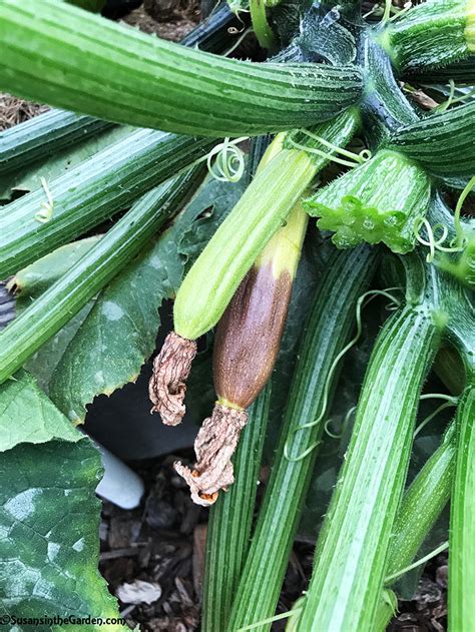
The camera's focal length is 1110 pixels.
the small young zucchini at (236, 257) major axis length (inches): 6
est. length of the shriveled brown flower at (213, 454) (inches): 2
the green leaf at (118, 306) vs the curly tendril at (332, 147) closest: curly tendril
true distance the small young zucchini at (236, 257) to the green leaf at (118, 306) (inches): 4
sensor-to-shriveled brown flower at (213, 454) distance (inches): 19
estimated depth of the small young zucchini at (236, 257) (inches): 18
